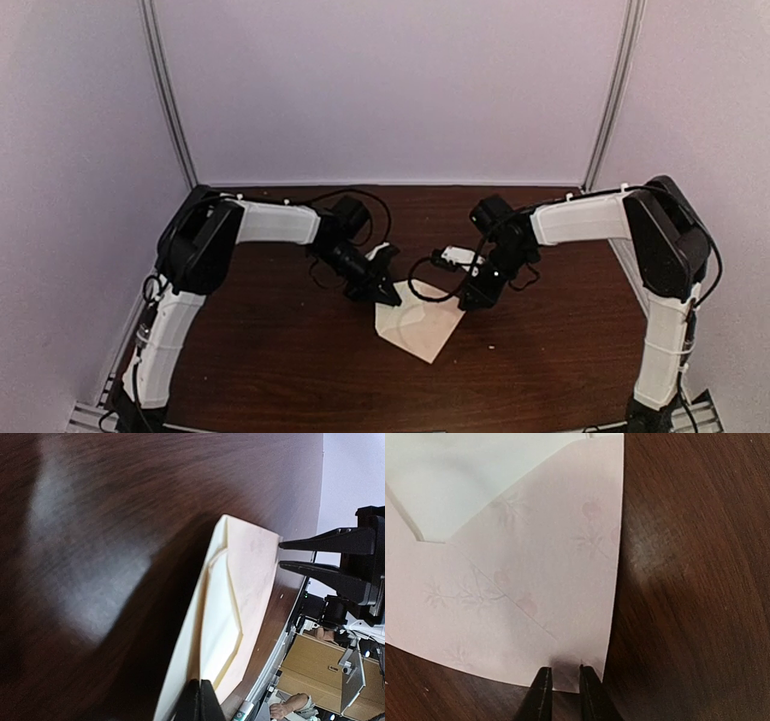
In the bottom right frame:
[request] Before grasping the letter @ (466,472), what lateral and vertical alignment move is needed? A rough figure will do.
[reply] 44 mm to the left, 79 mm up
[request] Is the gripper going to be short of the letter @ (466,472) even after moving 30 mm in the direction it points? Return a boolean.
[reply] True
